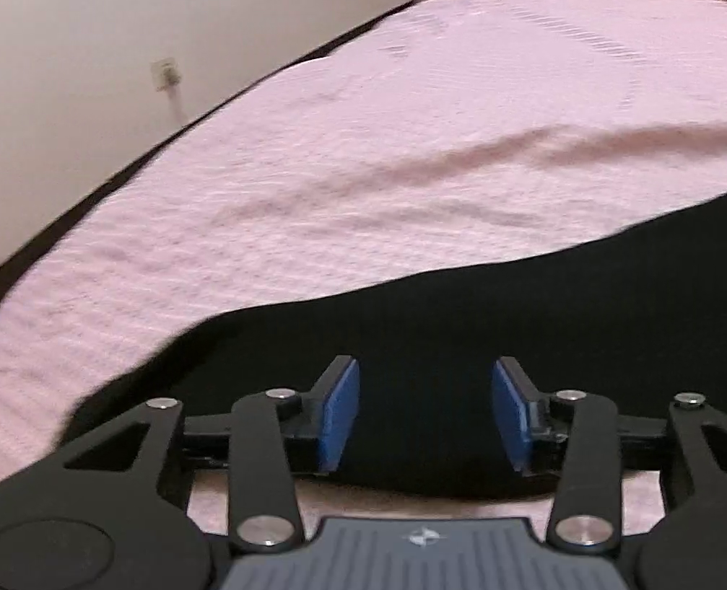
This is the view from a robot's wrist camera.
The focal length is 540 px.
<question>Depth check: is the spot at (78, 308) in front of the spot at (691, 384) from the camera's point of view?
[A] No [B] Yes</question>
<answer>[A] No</answer>
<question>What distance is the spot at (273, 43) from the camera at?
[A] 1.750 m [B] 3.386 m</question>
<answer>[A] 1.750 m</answer>
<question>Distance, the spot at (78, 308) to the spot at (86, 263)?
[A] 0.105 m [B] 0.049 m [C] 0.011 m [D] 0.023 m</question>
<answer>[B] 0.049 m</answer>
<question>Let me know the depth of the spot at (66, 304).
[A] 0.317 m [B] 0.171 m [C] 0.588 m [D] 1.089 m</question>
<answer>[A] 0.317 m</answer>
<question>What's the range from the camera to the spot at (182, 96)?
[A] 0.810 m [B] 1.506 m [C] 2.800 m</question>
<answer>[B] 1.506 m</answer>
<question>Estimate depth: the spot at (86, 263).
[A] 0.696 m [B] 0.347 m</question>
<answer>[B] 0.347 m</answer>
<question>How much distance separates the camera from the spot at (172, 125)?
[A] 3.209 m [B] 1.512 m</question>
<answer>[B] 1.512 m</answer>
